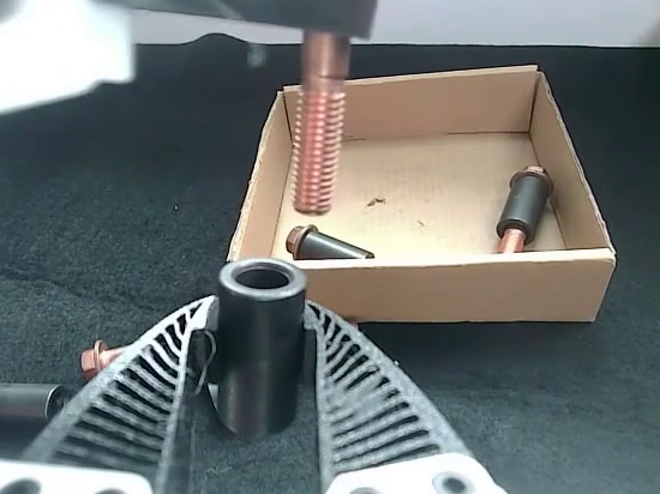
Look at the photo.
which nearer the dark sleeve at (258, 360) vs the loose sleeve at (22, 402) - the dark sleeve
